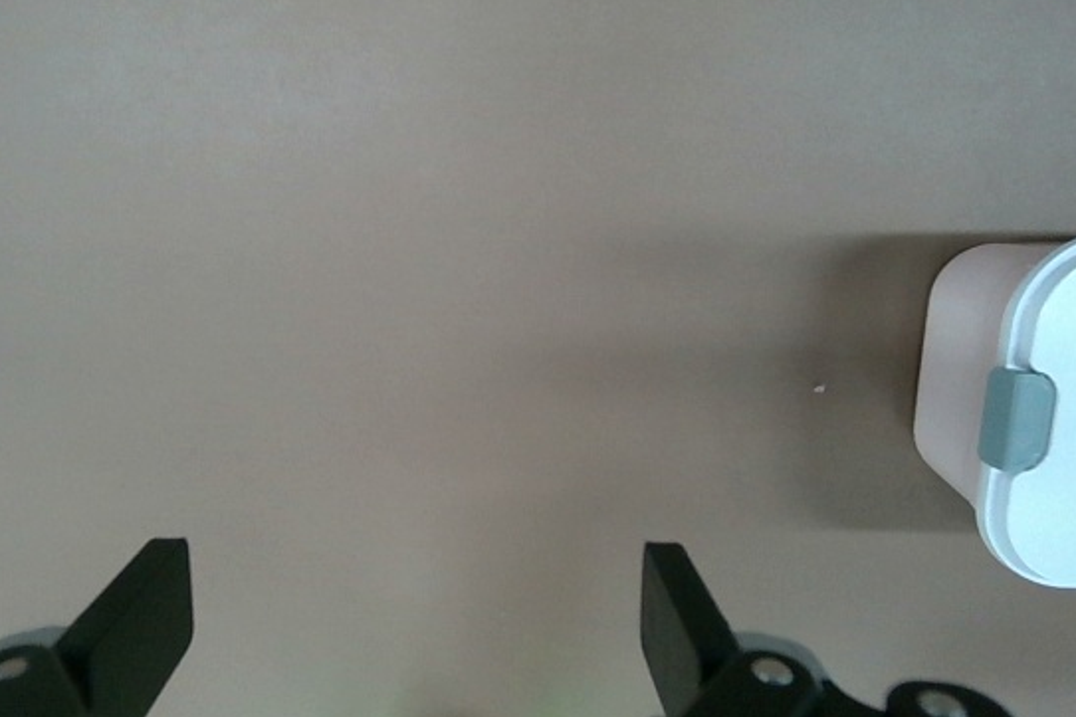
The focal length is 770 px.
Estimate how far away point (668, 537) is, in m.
0.659
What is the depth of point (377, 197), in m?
0.612
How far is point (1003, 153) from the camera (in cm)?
59.3
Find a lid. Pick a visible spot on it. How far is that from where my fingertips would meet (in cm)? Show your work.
Where the fingertips would meet: at (415, 584), depth ~ 16.4 cm
Lid: at (1037, 414), depth ~ 47.2 cm
Ahead = object depth - fingertip depth = 47.2 - 16.4 = 30.8 cm
Right of the fingertips ~ 36.6 cm
Down from the fingertips ~ 1.3 cm
Straight-line distance = sqrt(ahead**2 + right**2 + down**2) = sqrt(30.8**2 + 36.6**2 + 1.3**2) = 47.9 cm
